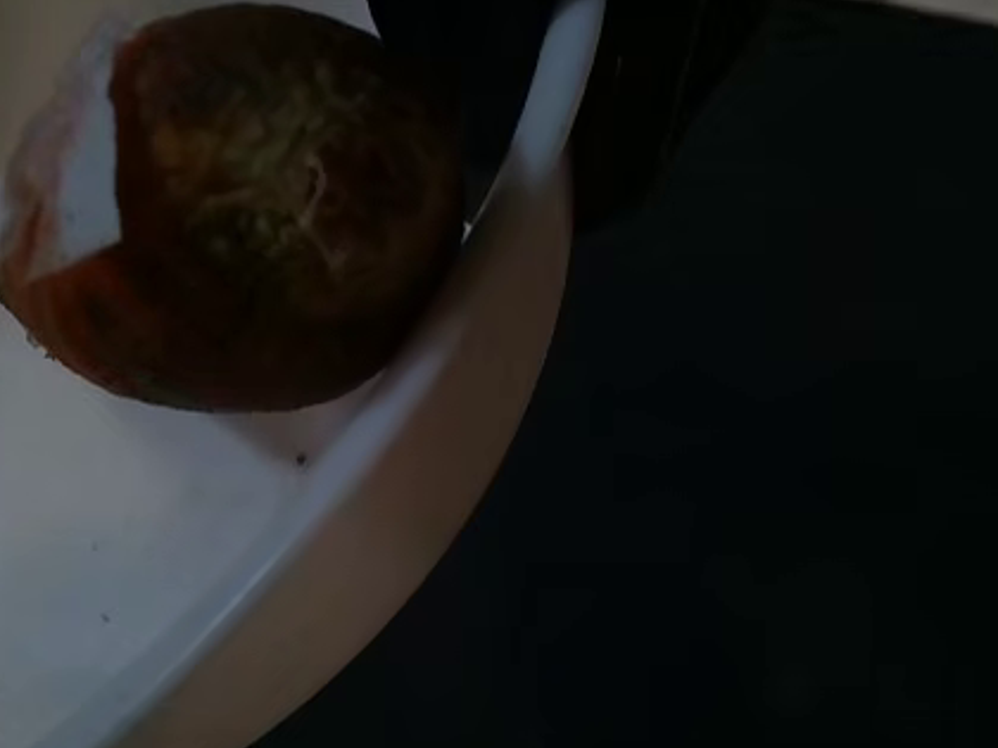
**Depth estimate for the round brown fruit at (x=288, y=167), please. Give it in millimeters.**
71 mm

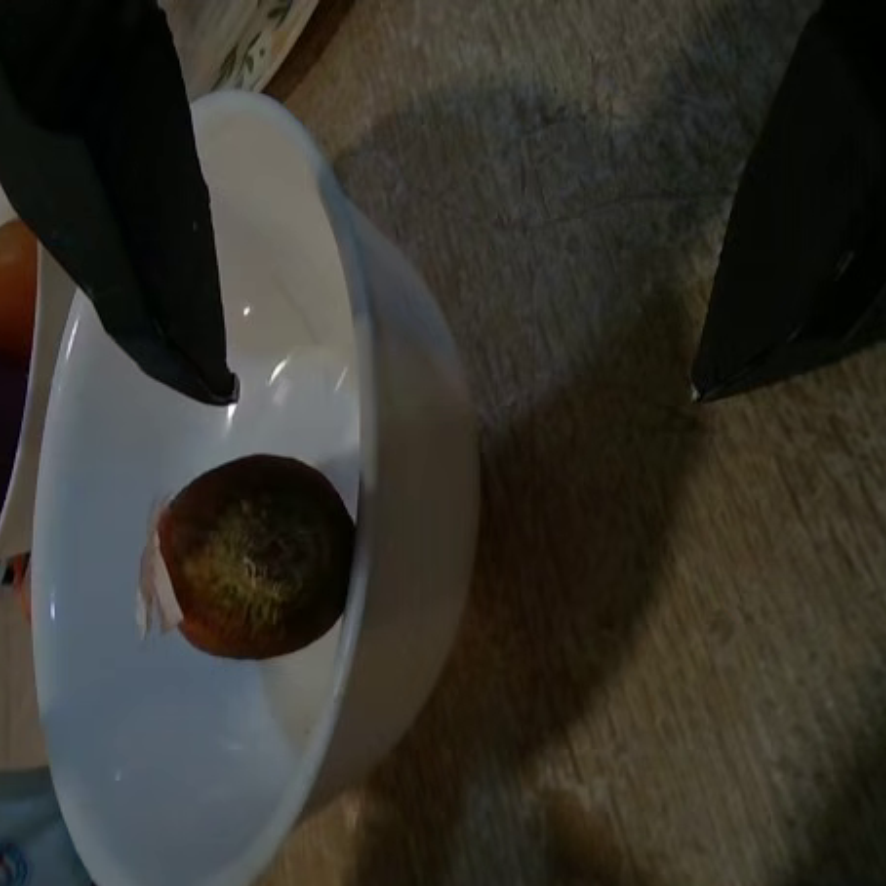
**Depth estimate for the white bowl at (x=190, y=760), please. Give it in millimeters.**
180 mm

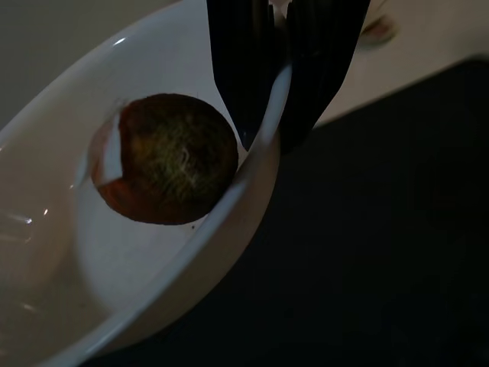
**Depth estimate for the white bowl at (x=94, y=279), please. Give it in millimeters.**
142 mm

